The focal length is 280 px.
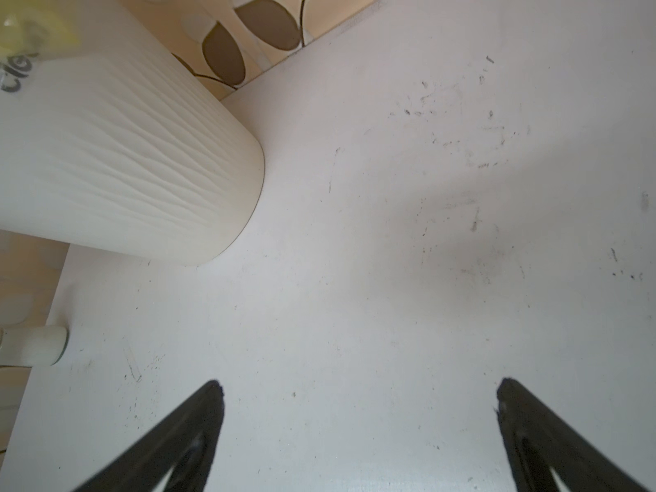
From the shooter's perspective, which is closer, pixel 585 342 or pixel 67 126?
pixel 585 342

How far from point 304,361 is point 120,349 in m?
0.341

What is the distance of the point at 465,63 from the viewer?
0.288m

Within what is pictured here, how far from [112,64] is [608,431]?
0.444 metres

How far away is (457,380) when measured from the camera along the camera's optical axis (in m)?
0.211

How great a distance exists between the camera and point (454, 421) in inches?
8.06

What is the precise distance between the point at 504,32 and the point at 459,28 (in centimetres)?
5.4

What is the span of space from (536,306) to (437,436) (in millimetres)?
121

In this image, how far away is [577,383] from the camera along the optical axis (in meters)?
0.171

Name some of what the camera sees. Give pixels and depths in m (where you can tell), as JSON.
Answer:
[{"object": "bin", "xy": [106, 162], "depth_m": 0.265}, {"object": "small white cylinder", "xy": [13, 347]}]

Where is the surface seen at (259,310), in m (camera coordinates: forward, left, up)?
(0.341, 0.078, -0.072)

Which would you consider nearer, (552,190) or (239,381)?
(552,190)

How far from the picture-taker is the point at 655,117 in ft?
0.601

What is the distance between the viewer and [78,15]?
0.227 meters

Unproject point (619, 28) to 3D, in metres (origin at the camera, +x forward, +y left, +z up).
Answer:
(0.213, -0.263, 0.185)

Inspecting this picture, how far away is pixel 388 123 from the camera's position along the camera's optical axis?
32.0 centimetres

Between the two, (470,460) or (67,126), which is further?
(67,126)

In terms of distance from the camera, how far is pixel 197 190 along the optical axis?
0.331 metres
